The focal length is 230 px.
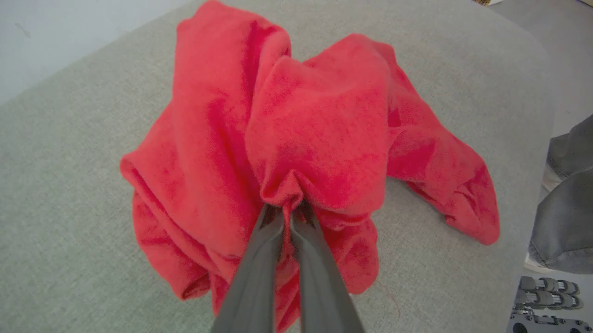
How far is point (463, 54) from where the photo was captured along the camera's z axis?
311mm

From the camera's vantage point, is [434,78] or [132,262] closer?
[132,262]

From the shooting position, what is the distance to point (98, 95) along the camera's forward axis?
0.685 ft

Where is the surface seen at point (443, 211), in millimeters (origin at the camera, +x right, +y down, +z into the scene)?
(119, 39, 179)

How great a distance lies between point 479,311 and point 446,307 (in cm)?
2.9

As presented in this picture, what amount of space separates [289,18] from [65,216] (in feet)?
1.05

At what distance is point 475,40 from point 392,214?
1.158ft

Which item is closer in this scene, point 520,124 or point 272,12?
point 520,124

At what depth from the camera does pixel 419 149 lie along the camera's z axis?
171mm

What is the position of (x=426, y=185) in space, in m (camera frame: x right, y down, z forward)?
(0.102, 0.018, 0.174)

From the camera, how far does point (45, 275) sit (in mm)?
128

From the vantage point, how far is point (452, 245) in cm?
17.3

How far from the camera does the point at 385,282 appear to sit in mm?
151

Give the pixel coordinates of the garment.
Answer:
(319, 134)

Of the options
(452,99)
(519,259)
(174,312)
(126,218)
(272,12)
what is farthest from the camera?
(272,12)

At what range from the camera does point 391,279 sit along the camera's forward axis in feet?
0.50

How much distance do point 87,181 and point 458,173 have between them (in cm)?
28.4

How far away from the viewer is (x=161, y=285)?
13.1cm
